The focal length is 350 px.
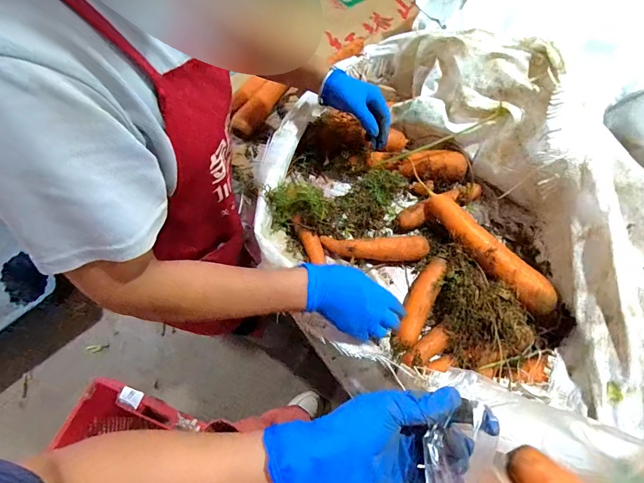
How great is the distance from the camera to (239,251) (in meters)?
0.625

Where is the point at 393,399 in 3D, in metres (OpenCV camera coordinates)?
(0.053, 0.118, 0.265)

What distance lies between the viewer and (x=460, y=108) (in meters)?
0.564

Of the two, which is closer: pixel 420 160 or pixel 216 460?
pixel 216 460

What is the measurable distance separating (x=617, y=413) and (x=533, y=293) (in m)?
0.157

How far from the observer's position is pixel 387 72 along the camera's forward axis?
2.188ft

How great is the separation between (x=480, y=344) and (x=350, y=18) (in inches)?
29.98

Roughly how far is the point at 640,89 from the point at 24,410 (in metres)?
1.918

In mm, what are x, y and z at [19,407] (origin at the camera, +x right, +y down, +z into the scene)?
(-1111, 610, 1301)

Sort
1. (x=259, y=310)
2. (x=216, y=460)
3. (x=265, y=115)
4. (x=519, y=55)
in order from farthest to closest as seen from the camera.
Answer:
(x=265, y=115)
(x=519, y=55)
(x=259, y=310)
(x=216, y=460)

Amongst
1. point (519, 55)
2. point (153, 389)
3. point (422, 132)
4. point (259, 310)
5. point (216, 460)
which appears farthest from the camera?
point (153, 389)

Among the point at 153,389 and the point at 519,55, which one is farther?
the point at 153,389

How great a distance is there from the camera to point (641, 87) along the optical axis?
0.475 m

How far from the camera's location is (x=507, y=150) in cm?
54.5

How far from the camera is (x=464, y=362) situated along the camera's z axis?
0.467 m

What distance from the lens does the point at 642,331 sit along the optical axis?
410 millimetres

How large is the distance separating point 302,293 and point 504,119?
0.405 m

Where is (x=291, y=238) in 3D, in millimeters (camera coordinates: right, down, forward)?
(-50, -5, 584)

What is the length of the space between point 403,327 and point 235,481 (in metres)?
0.309

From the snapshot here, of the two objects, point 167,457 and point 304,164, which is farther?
point 304,164

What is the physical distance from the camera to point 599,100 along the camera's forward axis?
49.0cm

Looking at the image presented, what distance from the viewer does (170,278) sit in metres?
0.362

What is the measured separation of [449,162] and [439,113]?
8.2cm
